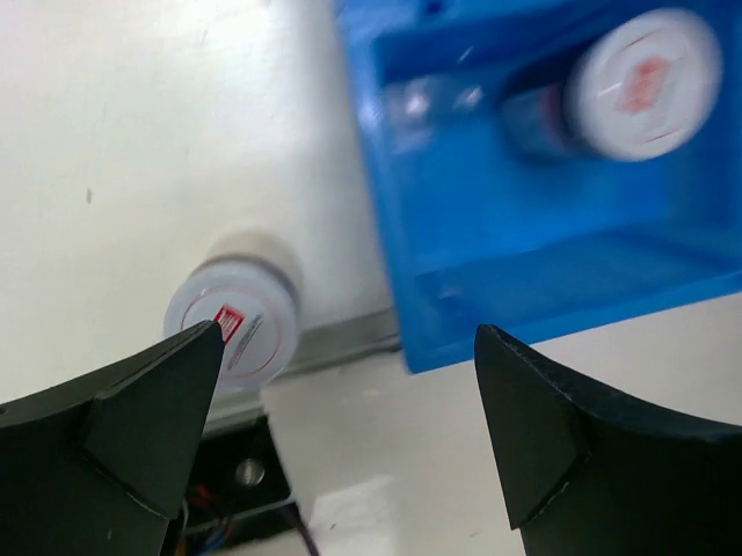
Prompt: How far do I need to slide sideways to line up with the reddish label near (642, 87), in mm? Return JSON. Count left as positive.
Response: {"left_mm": -125}

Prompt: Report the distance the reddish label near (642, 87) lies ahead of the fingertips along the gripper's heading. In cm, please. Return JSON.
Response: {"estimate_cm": 10.7}

